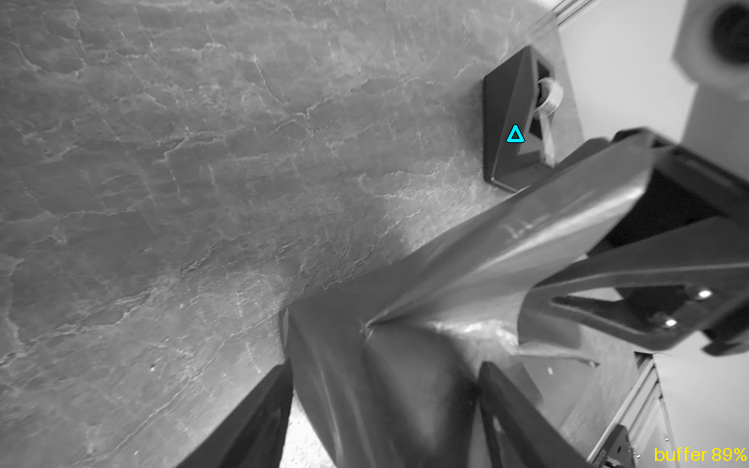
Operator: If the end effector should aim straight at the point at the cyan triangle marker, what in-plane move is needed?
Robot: Right by 16.7cm; up by 4.3cm
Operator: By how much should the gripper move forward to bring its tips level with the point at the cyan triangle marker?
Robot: 26.7cm
